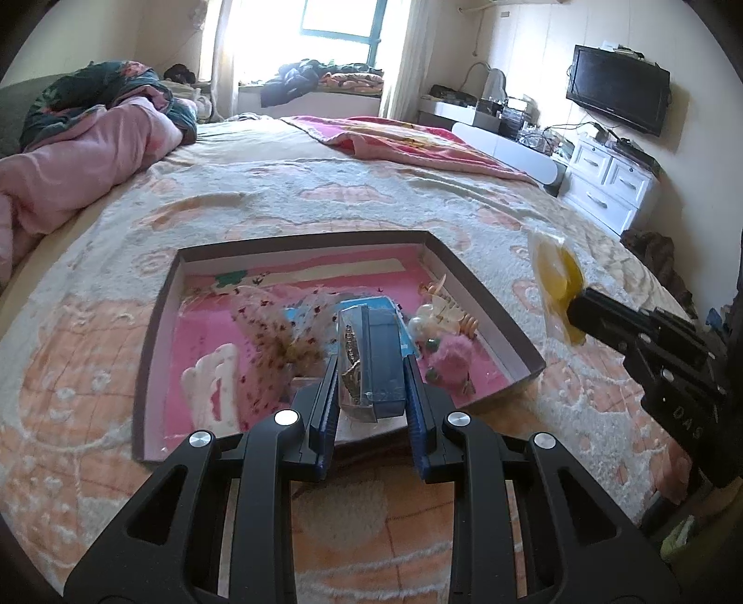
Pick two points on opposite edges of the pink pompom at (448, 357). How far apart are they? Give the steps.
True span ≈ 3.0 cm
Endpoints: (432, 353), (471, 363)
Span in pixels = √((471 - 432)² + (363 - 353)²) = 40 px
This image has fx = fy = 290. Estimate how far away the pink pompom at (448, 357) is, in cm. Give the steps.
Depth = focal length · true span / span in pixels = 290 · 3.0 / 40 = 21.8 cm
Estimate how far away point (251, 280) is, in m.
0.282
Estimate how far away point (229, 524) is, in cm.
8.4
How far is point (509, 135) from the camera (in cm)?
188.0
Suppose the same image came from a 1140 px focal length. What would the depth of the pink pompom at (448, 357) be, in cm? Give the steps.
Depth = focal length · true span / span in pixels = 1140 · 3.0 / 40 = 85.5 cm
